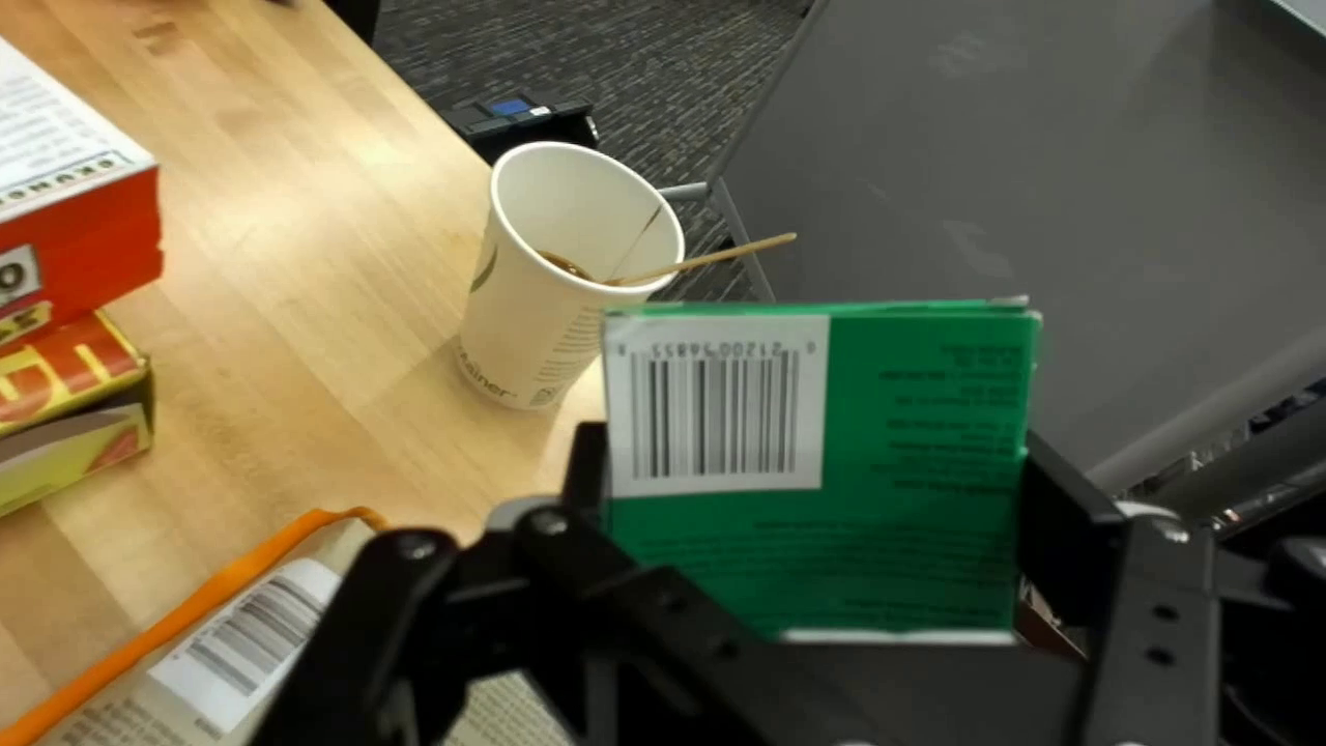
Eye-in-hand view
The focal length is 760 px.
Jaw opening for the white paper cup? Give it in millimetres. Tell me briefly. Answer: 75 millimetres, roughly.
Measure the straight-line distance from the white paper cup near (x=529, y=321) to the green box near (x=922, y=414). Give it in millimetres. Tell me briefly. Answer: Looks like 205 millimetres.
Please identify which of the green box and the white paper cup is nearest the camera. Tell me briefly. Answer: The closer one is the green box.
How long is the white paper cup, measured along its longest visible side? Give it in millimetres. Tell me briefly. Answer: Roughly 121 millimetres.
